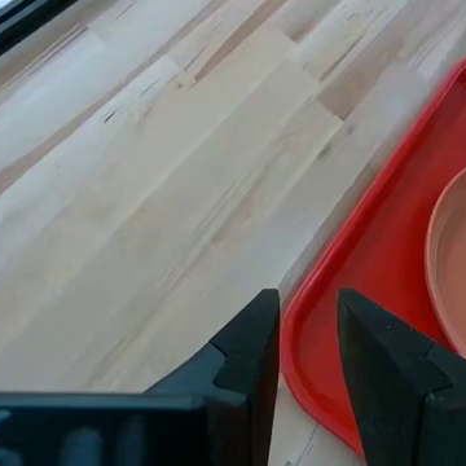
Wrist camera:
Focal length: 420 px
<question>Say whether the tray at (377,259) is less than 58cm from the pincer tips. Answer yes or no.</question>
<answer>Yes.</answer>
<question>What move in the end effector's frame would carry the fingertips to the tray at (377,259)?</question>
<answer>Right: 8.6cm, down: 10.0cm, forward: 26.9cm.</answer>
